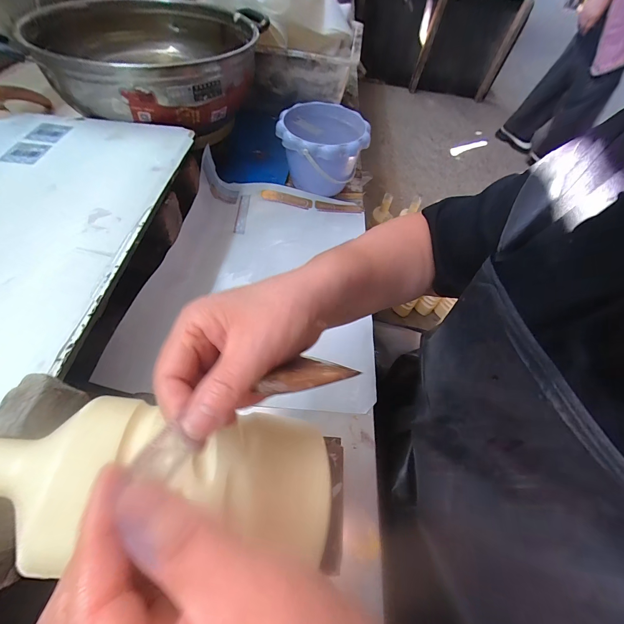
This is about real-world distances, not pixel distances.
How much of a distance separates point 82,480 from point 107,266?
0.19m

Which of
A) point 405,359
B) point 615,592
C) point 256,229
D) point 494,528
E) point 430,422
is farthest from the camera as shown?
point 256,229

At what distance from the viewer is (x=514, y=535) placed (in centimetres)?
18.8

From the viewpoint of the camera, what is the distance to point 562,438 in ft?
0.56

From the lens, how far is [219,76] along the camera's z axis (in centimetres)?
42.8

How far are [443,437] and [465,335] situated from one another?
0.09 metres

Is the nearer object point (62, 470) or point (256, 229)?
point (62, 470)

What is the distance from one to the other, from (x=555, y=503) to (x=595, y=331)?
3.99 inches

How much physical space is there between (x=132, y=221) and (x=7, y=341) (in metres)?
0.15

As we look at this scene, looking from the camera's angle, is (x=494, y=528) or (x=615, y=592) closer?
(x=615, y=592)

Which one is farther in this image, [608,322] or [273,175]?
[273,175]

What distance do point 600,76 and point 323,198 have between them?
6.913 feet

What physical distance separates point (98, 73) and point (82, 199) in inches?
6.88

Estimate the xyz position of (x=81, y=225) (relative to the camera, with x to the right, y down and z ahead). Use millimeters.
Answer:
(-240, -90, 320)

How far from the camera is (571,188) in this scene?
199 mm

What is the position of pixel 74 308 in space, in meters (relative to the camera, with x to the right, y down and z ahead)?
(-0.206, -0.003, 0.268)

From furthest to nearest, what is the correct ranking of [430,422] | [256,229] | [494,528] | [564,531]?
[256,229]
[430,422]
[494,528]
[564,531]

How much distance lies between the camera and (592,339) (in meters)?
0.18

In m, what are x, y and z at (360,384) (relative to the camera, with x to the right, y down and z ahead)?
(0.061, 0.090, 0.383)

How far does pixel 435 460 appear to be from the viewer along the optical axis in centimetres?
26.1

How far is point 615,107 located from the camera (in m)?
1.64

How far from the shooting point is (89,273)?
28.7 cm

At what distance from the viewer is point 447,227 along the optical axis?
0.30 meters
